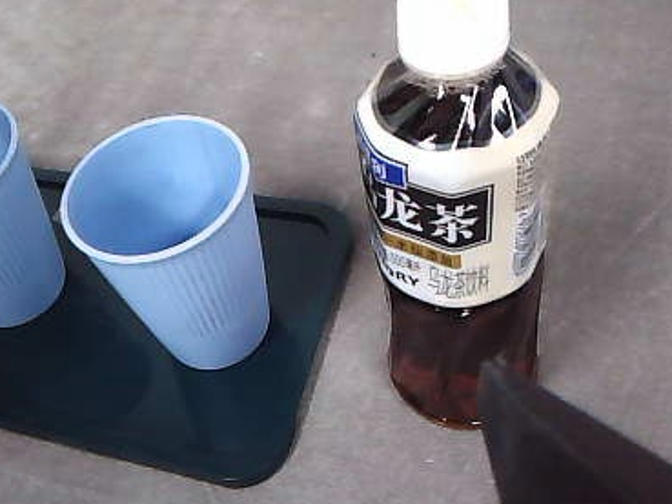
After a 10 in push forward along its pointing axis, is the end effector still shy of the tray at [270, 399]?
no
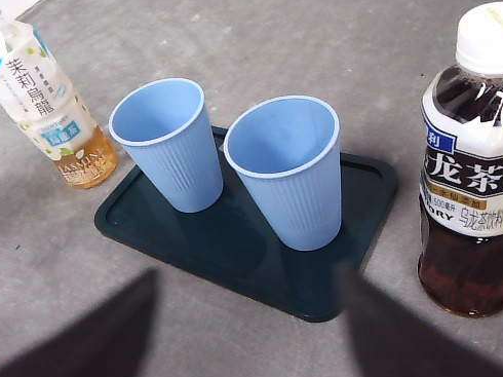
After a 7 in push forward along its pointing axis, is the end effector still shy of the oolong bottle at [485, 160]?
no
